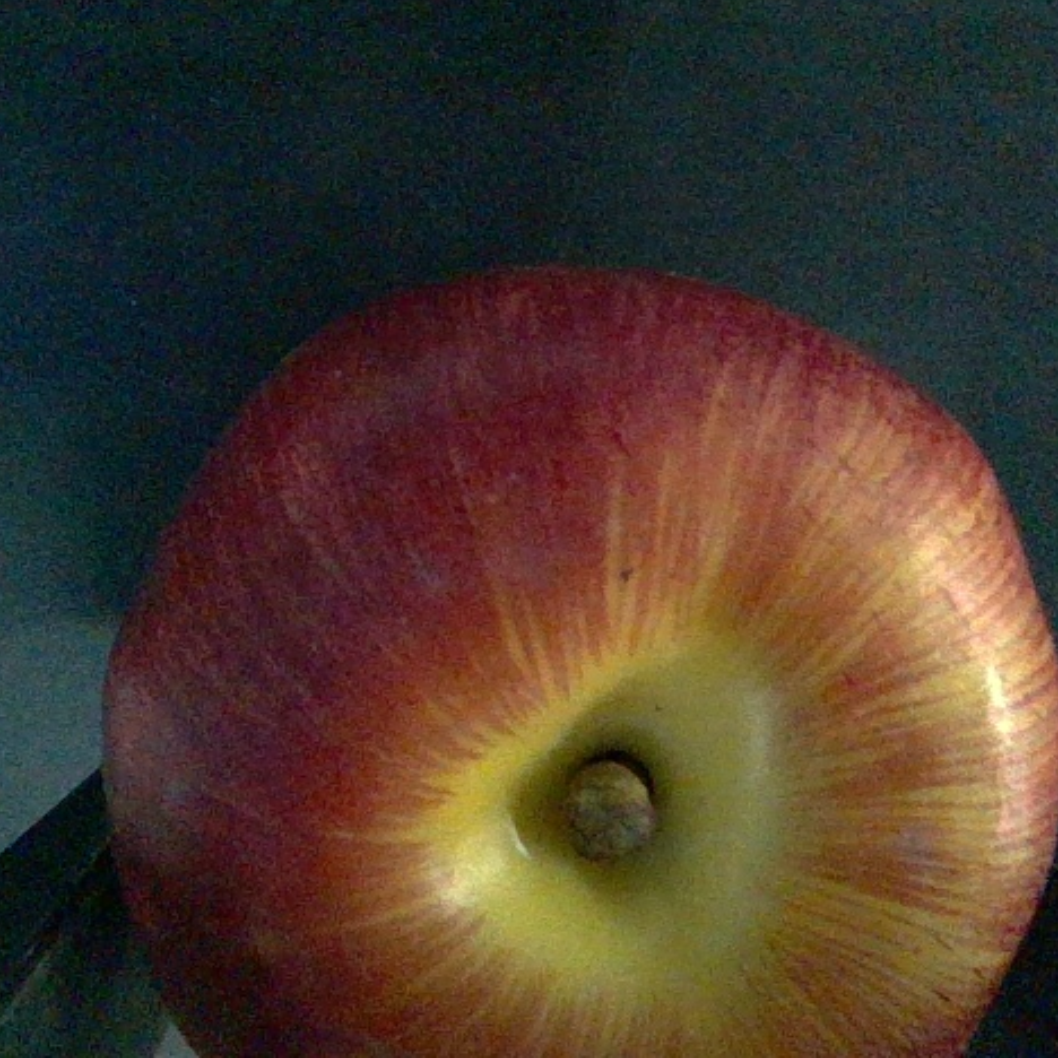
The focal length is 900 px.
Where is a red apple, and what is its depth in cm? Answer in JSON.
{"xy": [588, 697], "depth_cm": 6.0}
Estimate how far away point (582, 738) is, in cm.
6.3
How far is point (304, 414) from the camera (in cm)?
6.2
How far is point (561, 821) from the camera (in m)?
0.065
